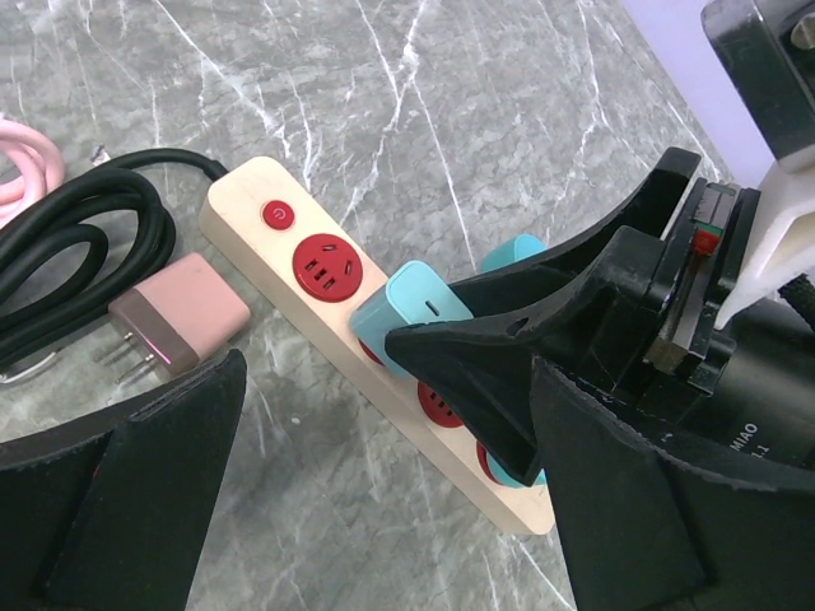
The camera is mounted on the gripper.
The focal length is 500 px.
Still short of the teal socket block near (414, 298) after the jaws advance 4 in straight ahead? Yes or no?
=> no
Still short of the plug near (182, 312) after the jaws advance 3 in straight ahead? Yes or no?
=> no
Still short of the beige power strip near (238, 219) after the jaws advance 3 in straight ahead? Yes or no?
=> yes
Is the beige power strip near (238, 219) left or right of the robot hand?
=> Going by the photo, left.
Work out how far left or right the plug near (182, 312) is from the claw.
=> Estimate: 90 mm left.
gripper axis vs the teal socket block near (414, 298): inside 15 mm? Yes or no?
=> no
